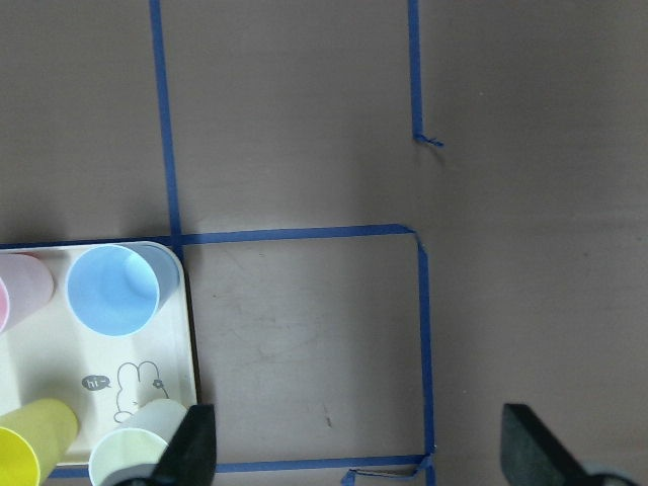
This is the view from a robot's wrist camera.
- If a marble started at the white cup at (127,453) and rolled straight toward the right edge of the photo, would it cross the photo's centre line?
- Yes.
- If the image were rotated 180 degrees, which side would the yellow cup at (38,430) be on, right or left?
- Right.
